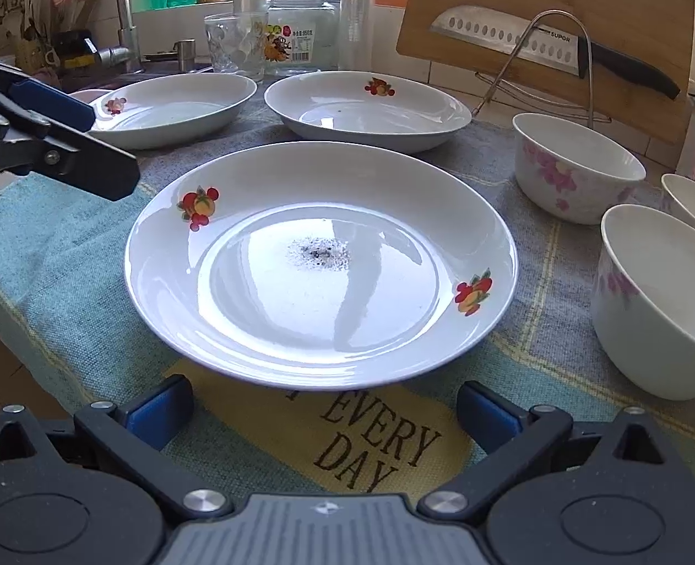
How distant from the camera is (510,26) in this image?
0.369m

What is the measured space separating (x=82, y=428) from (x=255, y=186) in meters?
0.189

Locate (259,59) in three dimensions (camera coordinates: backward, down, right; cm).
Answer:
(-43.9, -27.3, -10.5)

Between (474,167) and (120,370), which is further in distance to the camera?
(474,167)

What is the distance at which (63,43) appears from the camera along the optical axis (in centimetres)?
69.3

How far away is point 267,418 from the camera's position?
143 millimetres

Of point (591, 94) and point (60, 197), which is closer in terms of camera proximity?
point (60, 197)

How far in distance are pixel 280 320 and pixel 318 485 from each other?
73 millimetres

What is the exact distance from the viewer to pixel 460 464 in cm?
13.4

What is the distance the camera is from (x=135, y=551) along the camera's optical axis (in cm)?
3.9

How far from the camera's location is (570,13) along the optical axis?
0.341 meters

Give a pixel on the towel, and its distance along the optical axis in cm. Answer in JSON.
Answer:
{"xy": [53, 262], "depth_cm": 19.5}

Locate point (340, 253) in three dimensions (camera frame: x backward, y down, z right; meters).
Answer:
(-0.209, -0.015, -0.004)

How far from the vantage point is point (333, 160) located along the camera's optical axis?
248 millimetres

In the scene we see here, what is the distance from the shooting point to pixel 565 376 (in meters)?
0.165

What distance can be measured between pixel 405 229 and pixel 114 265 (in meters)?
0.162

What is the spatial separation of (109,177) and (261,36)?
1.276ft

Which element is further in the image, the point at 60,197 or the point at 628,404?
the point at 60,197
